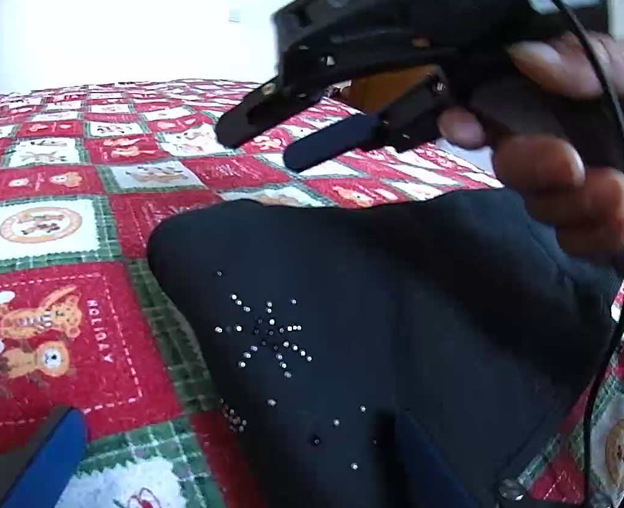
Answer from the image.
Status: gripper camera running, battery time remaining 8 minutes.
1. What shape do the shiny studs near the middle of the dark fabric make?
A starburst or flower shape
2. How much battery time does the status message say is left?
8 minutes
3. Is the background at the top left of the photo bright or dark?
Bright
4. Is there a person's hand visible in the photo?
Yes, part of a hand is visible at the upper right.
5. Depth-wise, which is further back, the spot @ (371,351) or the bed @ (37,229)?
The bed.
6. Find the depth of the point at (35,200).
204 millimetres.
